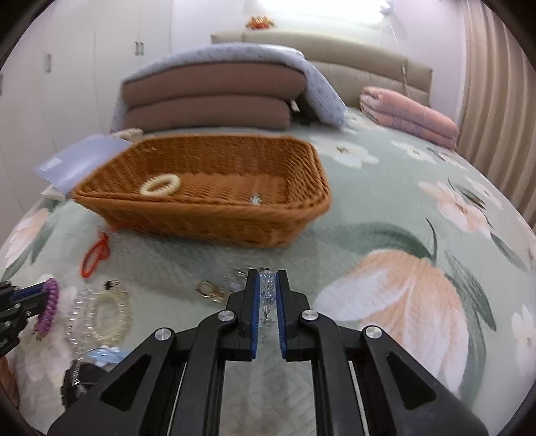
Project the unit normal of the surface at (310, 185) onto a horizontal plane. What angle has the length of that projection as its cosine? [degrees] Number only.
23
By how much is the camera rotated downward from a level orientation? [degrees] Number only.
38
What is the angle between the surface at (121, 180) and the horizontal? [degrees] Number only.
69
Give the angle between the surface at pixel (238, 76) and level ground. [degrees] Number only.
77
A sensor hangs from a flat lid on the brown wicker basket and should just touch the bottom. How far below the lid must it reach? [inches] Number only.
2
